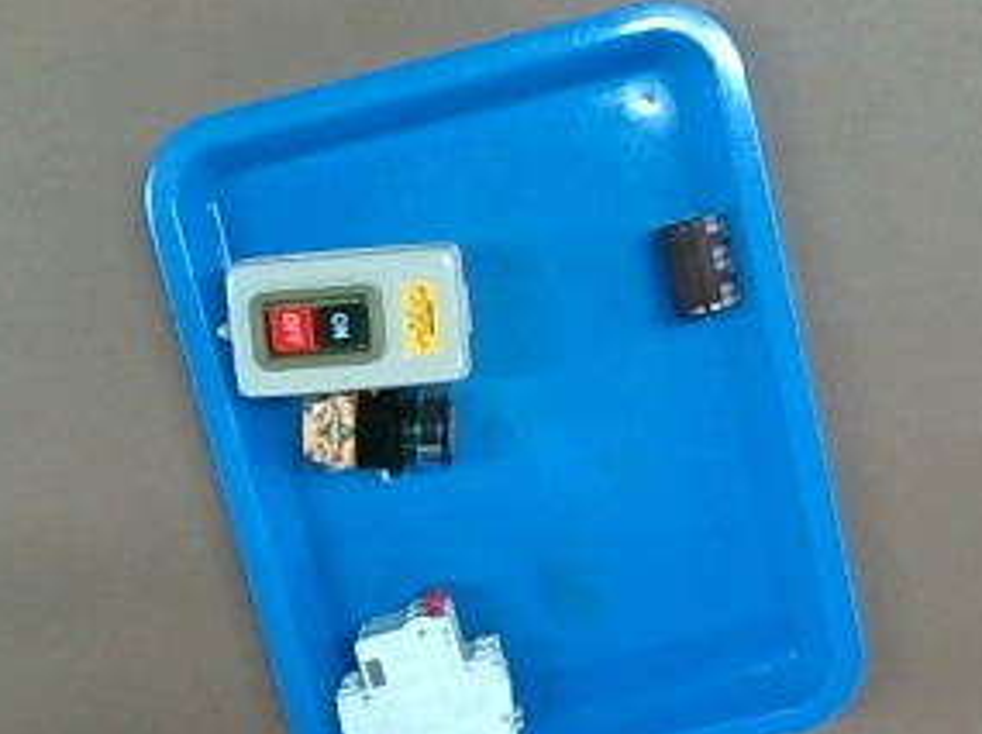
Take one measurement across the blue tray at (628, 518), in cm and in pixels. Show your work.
Real span ≈ 26.2 cm
Opposite edges: (225, 485), (802, 349)
Span in the image = √((802 − 225)² + (485 − 349)²) = 593 px
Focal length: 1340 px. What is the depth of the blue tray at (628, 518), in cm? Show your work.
Depth = focal length × real span / span in the image = 1340 × 26.2 / 593 = 59.2 cm
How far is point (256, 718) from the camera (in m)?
0.65
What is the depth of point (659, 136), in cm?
59.6
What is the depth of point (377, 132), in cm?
59.6
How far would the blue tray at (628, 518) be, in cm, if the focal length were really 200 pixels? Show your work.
Depth = focal length × real span / span in the image = 200 × 26.2 / 593 = 8.8 cm
